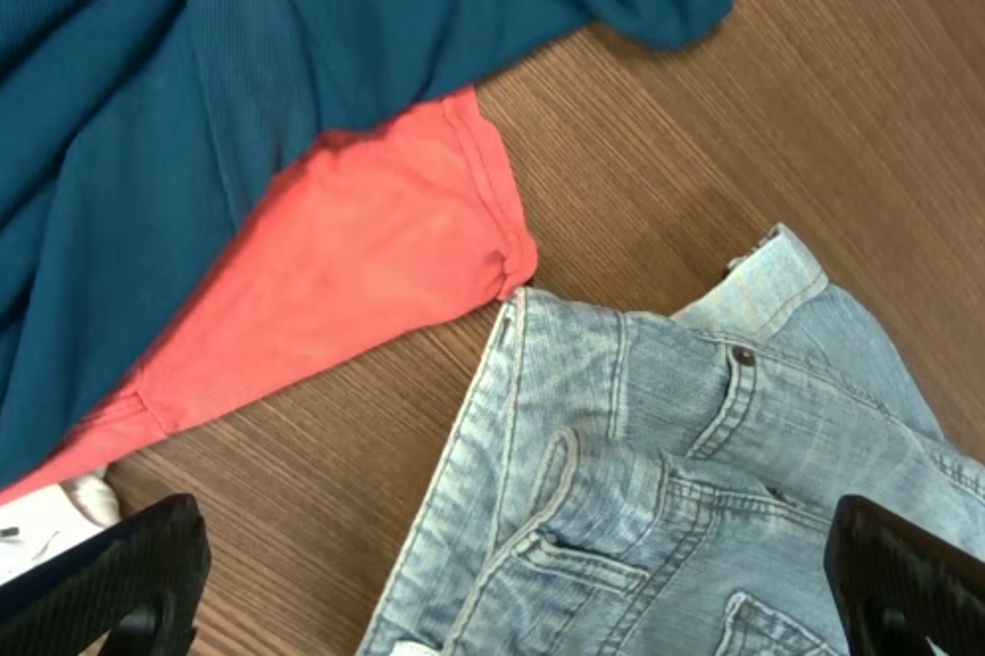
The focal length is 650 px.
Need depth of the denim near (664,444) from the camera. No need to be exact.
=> 0.23 m
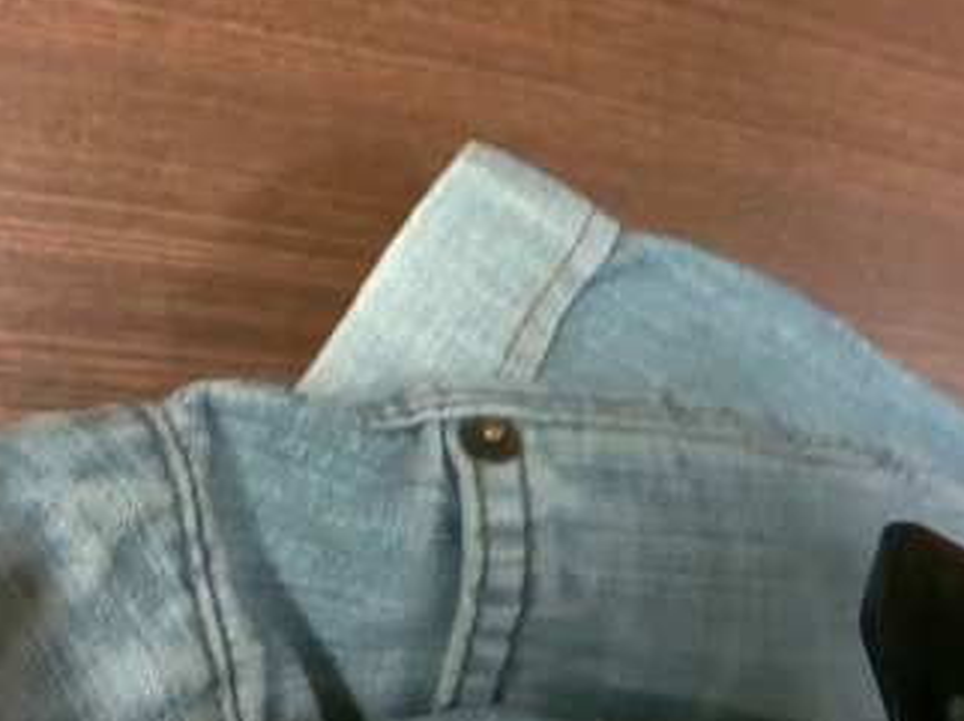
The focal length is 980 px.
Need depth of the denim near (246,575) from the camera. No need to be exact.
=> 0.14 m
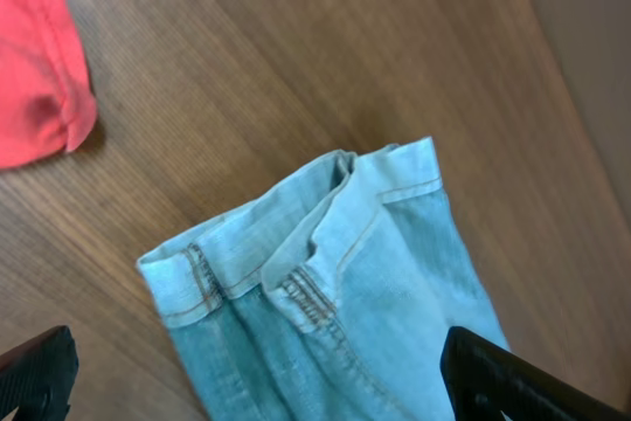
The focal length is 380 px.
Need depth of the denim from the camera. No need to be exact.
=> 0.18 m
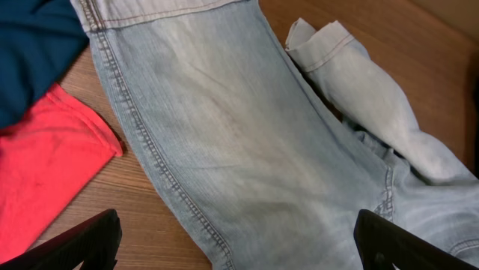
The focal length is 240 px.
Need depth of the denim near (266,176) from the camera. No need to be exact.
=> 0.29 m
